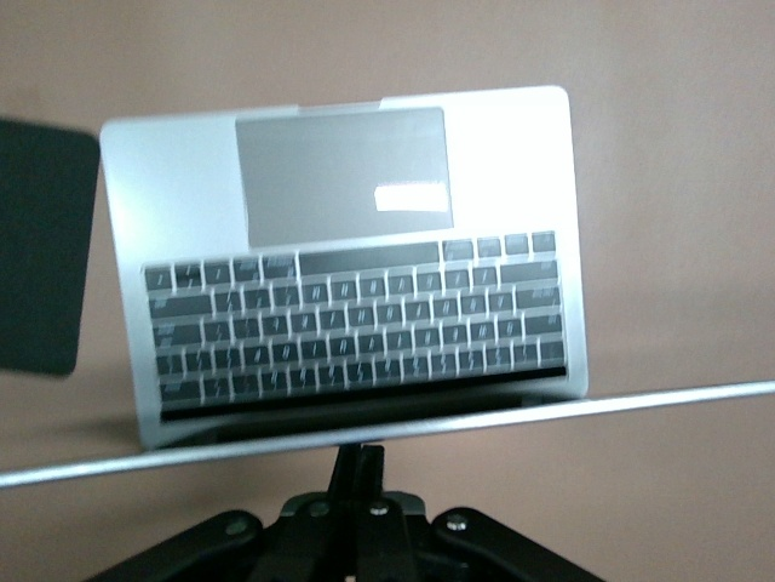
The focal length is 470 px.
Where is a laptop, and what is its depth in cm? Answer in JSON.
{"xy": [365, 266], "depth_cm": 31.0}
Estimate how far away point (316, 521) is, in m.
0.112
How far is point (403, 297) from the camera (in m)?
0.313
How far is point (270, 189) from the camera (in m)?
0.304
